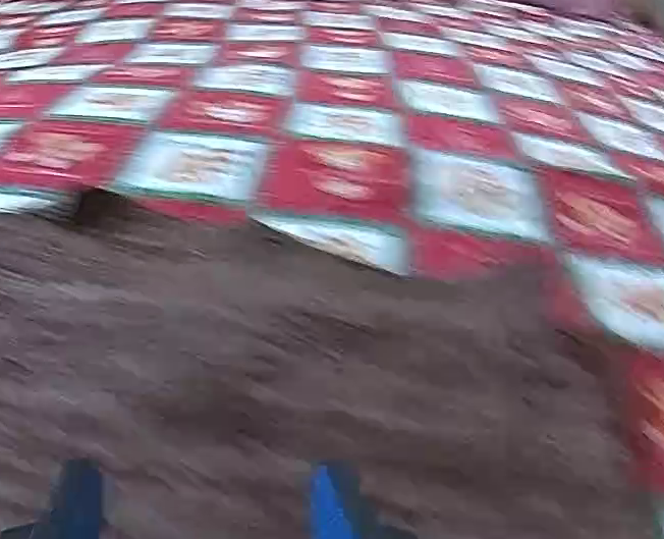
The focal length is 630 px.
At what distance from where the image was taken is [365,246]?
33.7cm

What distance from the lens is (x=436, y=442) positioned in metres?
0.206

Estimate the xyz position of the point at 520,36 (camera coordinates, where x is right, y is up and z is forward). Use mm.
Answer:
(294, 344, 859)

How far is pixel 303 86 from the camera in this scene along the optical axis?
0.547 metres

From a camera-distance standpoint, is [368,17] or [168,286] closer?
[168,286]

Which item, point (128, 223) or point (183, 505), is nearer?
point (183, 505)

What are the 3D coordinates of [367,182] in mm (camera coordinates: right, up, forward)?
(23, 54, 390)

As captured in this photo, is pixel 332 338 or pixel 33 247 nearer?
pixel 332 338

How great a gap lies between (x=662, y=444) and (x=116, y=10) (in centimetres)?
83.2

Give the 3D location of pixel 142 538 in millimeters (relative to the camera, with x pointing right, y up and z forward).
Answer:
(-55, -81, 169)

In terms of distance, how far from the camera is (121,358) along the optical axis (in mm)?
226

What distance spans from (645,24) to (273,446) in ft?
5.893

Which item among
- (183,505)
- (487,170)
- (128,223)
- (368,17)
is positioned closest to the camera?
(183,505)

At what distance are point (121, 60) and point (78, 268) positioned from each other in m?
0.399

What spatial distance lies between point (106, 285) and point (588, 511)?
22.3cm

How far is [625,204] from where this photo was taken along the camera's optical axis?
428 millimetres

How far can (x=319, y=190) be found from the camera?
14.96 inches

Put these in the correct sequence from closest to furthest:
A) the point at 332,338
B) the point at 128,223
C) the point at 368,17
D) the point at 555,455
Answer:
1. the point at 555,455
2. the point at 332,338
3. the point at 128,223
4. the point at 368,17

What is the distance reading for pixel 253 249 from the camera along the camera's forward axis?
12.19 inches

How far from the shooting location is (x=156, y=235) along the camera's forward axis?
320 millimetres

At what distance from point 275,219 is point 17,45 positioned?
21.33 inches

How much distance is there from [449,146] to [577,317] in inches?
7.88

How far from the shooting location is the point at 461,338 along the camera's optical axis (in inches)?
9.94
